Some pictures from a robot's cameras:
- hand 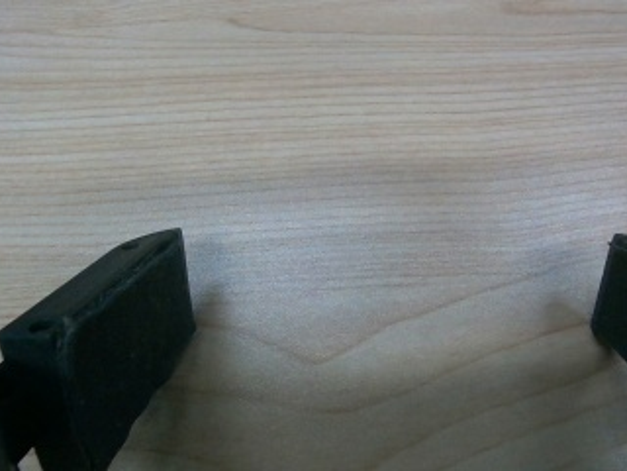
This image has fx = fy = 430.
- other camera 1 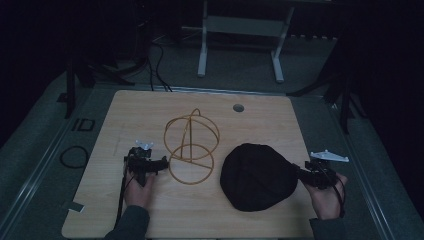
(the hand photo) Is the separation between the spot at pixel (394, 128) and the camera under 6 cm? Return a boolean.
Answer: false
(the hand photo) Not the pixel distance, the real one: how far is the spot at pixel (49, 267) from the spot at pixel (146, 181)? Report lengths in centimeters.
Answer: 3.1 cm
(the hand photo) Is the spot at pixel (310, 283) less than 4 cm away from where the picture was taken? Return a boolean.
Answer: false
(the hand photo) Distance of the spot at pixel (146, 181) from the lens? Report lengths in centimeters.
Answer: 11.9 cm
